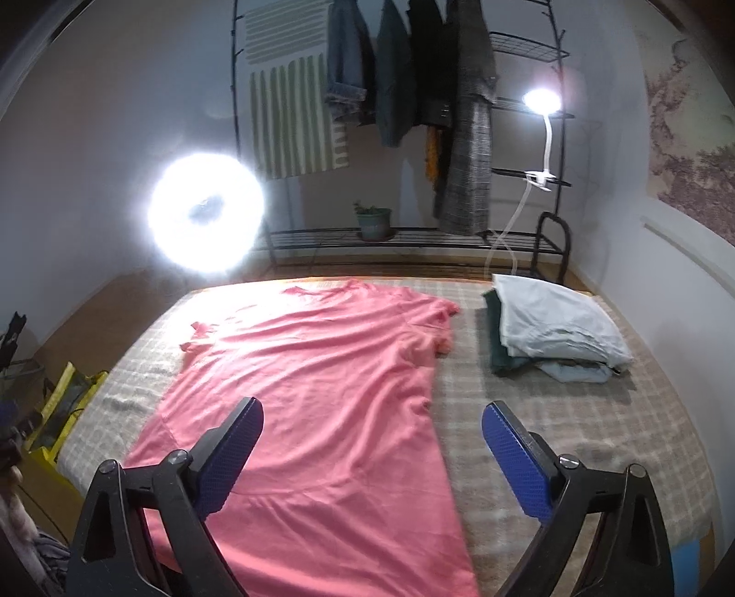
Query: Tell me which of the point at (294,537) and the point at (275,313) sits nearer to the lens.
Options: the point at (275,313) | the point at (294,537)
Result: the point at (294,537)
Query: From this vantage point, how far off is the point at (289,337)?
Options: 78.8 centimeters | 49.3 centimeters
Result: 49.3 centimeters
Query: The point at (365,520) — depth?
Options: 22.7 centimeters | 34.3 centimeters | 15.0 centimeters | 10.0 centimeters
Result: 22.7 centimeters
